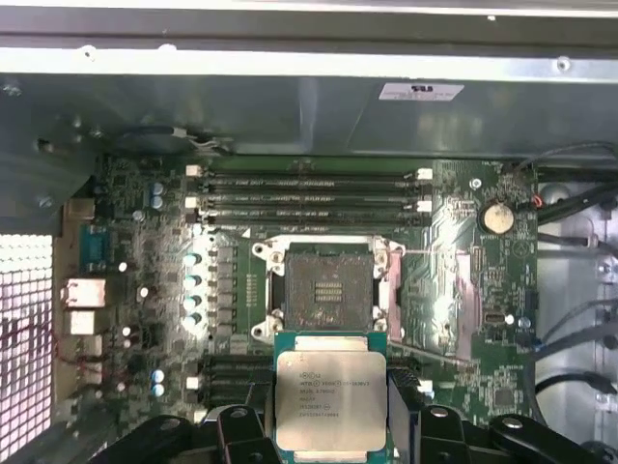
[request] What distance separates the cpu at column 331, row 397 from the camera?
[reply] That's 5.6 inches.
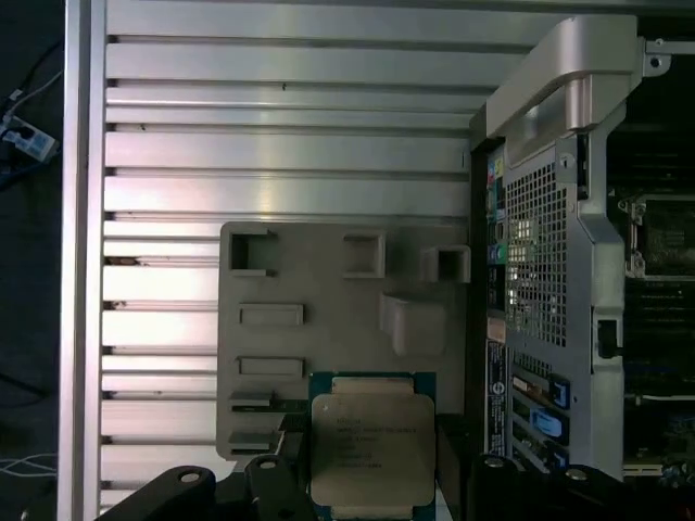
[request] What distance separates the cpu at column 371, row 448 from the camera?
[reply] That's 5.6 inches.
